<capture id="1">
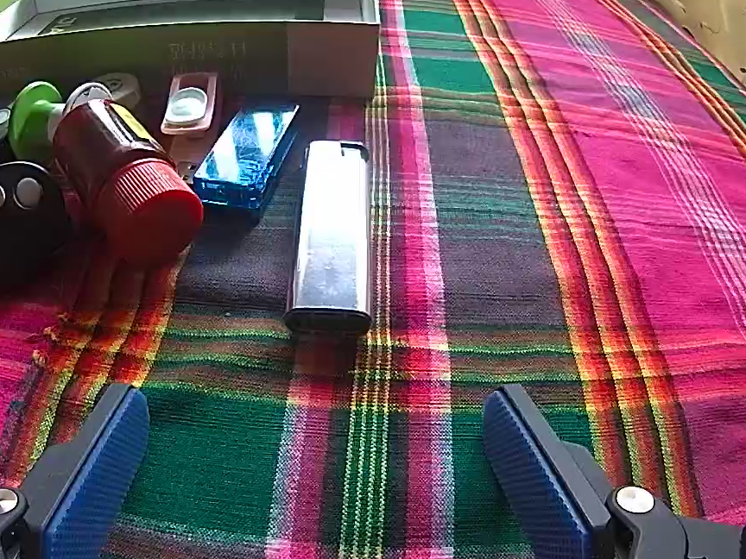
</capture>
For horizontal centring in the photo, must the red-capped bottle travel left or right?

Right.

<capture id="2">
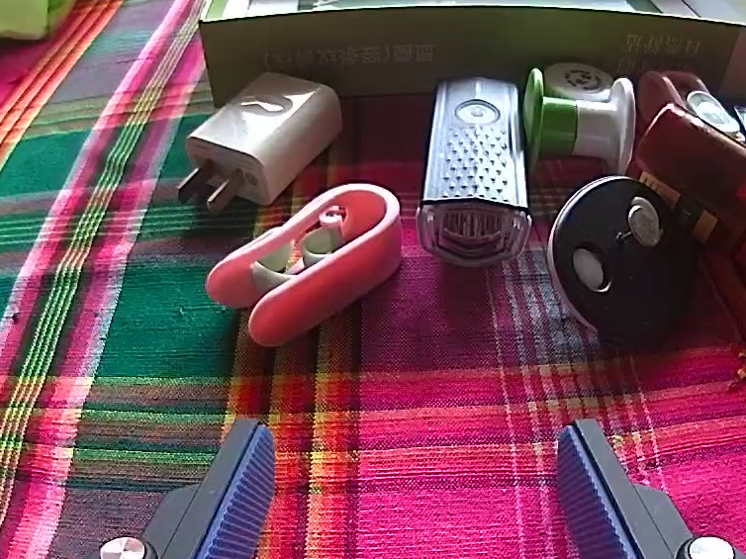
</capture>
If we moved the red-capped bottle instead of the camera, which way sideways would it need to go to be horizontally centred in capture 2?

Left.

